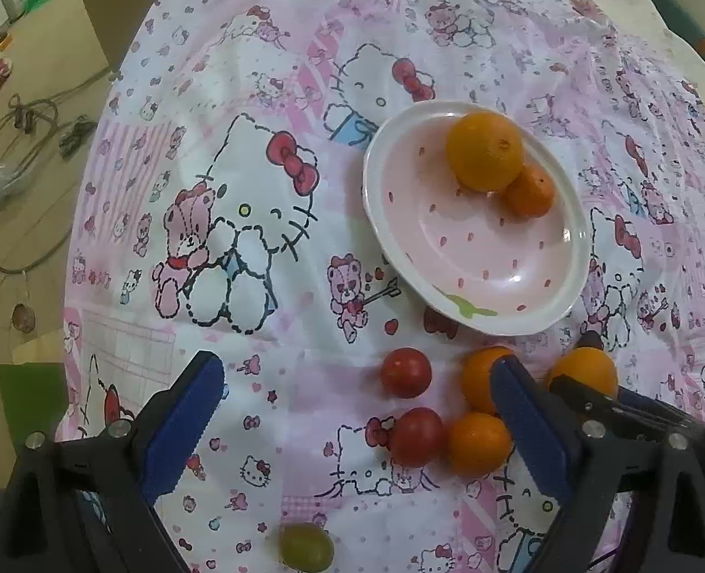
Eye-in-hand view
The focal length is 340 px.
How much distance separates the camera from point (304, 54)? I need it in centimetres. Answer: 24.3 centimetres.
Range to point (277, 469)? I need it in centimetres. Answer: 17.2 centimetres.
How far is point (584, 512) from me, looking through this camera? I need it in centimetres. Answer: Roughly 4.4 centimetres from the viewpoint.
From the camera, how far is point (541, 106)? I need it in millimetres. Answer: It's roughly 290 millimetres from the lens.
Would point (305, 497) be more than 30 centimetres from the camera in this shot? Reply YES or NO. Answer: NO.
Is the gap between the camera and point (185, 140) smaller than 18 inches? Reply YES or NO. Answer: YES.
